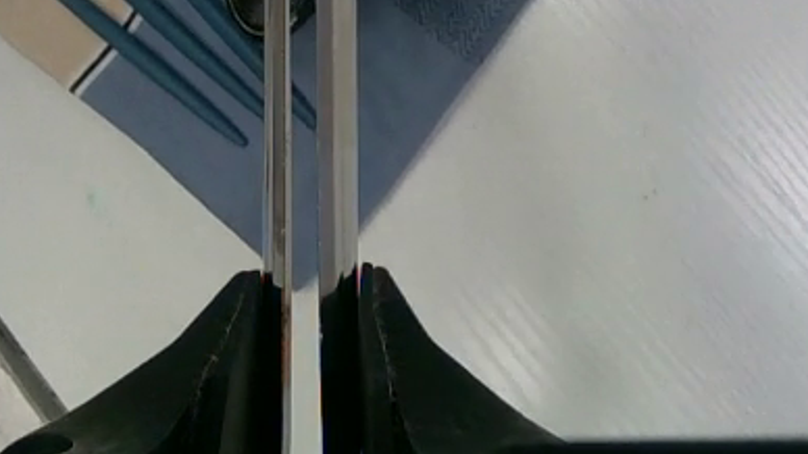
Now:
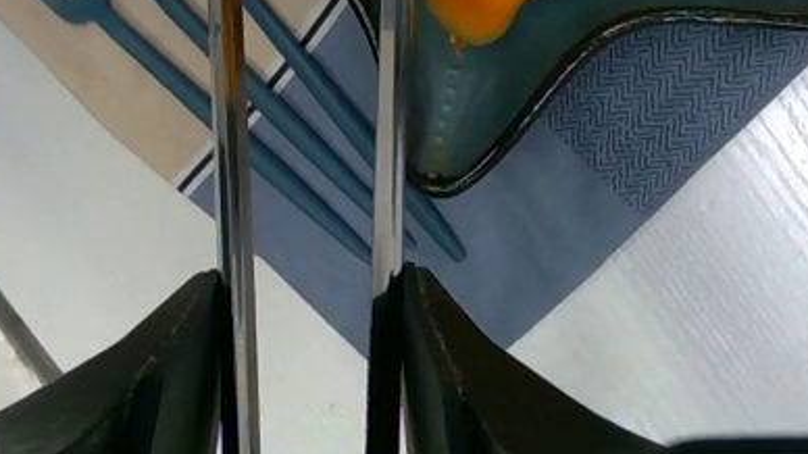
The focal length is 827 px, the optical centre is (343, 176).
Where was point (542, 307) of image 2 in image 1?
[394, 166]
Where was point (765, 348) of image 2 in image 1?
[601, 185]
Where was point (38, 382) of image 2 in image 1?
out of view
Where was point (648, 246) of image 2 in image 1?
[482, 97]
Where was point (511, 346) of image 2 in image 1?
[373, 213]
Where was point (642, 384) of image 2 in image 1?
[495, 236]
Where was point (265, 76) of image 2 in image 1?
out of view
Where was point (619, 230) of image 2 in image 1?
[452, 81]
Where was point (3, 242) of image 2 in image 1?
out of view
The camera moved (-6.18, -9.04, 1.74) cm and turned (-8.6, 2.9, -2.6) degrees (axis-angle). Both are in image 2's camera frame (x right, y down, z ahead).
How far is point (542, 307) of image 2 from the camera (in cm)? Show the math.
Match in image 1: (394, 166)
Lens distortion: small
Without the rotation = (394, 166) rotated by (8.6, -2.9, 2.6) degrees = (356, 42)
Parallax in y = 42 - 307 = -265 px
Pixels from centre = 42 - 176 = -134 px
Depth = (focal length * move down - pixels from centre * move ahead) / parallax = (827 * (-9.04) - (-134) * 1.74) / (-265) = (-7476.08 - (-233.16)) / (-265) = -7242.92 / (-265) = 27.3 cm
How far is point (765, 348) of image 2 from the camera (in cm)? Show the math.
Match in image 1: (601, 185)
Lens distortion: small
Without the rotation = (601, 185) rotated by (8.6, -2.9, 2.6) degrees = (560, 72)
Parallax in y = 72 - 348 = -276 px
Pixels from centre = 72 - 176 = -104 px
Depth = (focal length * move down - pixels from centre * move ahead) / parallax = (827 * (-9.04) - (-104) * 1.74) / (-276) = (-7476.08 - (-180.96)) / (-276) = -7295.12 / (-276) = 26.4 cm
